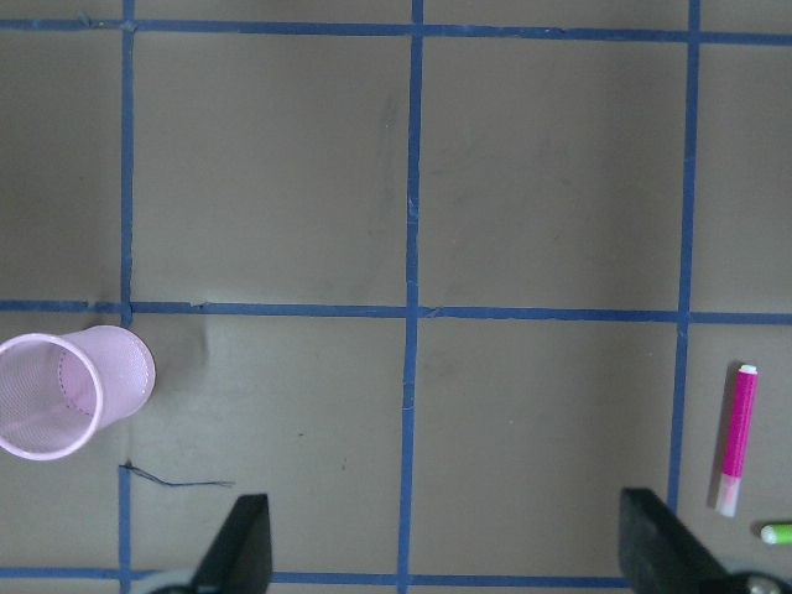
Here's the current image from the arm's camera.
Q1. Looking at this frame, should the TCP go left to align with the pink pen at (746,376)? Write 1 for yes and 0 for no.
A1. 0

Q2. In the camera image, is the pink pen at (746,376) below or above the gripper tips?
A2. above

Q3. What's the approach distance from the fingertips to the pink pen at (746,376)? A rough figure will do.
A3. 0.34m

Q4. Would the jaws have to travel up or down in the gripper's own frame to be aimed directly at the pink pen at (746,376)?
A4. down

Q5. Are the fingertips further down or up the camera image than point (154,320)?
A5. down

